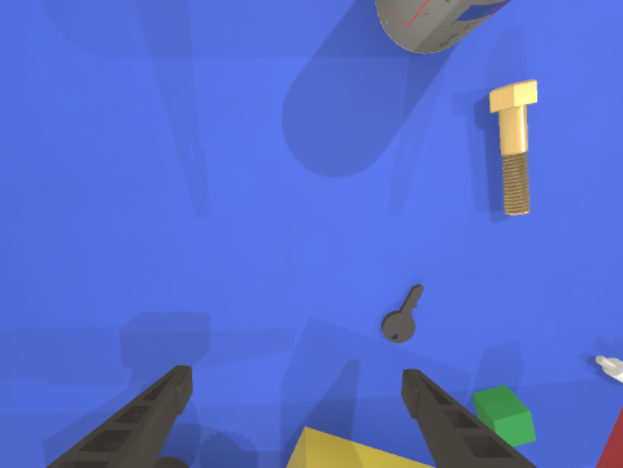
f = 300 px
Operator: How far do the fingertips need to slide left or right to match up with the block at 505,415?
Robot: Right by 12.3 centimetres.
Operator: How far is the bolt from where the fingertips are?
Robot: Approximately 15.9 centimetres.
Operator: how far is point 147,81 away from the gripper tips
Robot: Approximately 16.8 centimetres.
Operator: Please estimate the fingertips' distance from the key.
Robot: Approximately 7.9 centimetres.
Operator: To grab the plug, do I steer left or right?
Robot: Right.
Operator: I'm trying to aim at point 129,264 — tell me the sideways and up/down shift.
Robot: Left by 9.9 centimetres / up by 4.3 centimetres.
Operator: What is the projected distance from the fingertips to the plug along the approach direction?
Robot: Approximately 4.1 centimetres.
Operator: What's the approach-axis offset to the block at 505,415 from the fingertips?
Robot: Approximately 3.1 centimetres.
